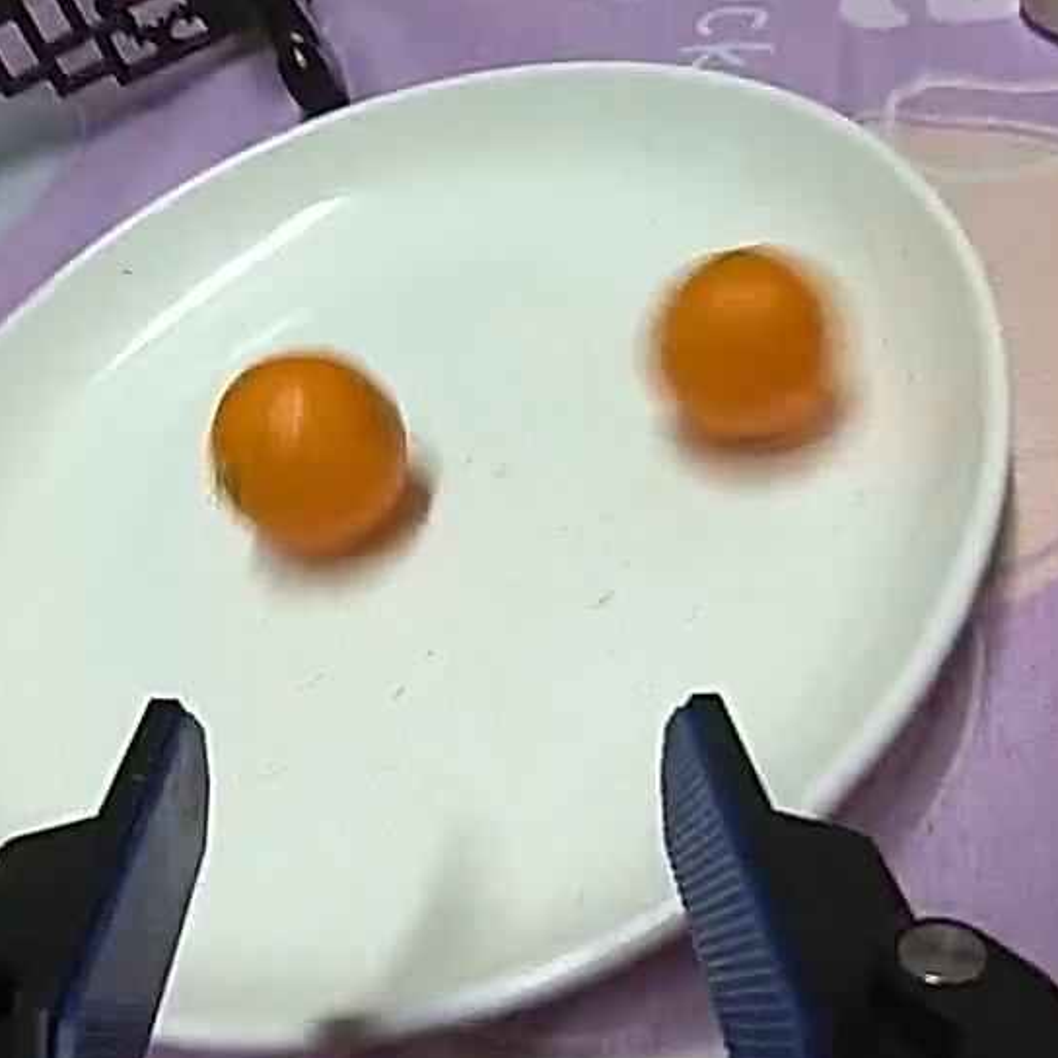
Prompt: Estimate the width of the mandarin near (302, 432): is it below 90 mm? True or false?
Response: True.

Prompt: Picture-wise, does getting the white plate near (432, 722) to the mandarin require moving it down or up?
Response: Up.

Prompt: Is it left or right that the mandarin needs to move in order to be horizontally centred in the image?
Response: Right.

